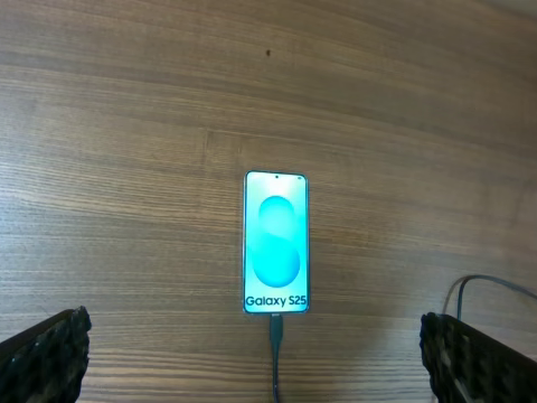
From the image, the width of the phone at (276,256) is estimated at 0.070 metres.
